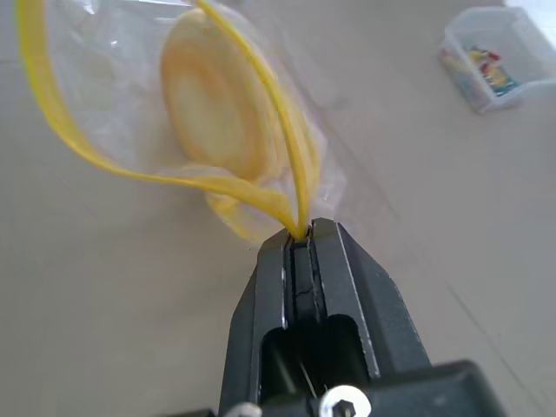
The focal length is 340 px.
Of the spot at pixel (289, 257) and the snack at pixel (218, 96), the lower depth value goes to the spot at pixel (289, 257).
